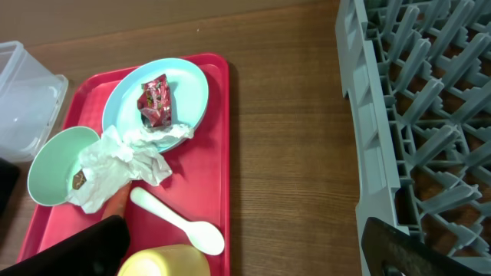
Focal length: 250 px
The approach depth from the fingertips to the pale blue plate at pixel (186, 79) is about 34.8 cm.
The lateral move that lines the hand up with the white spoon at pixel (203, 234) is 4.8 cm left.
The sideways correction needed to align the end effector with the yellow cup at pixel (178, 260) is 6.5 cm left.
The left/right gap between the gripper fingers and the pale green bowl at pixel (55, 165) measures 29.1 cm left.
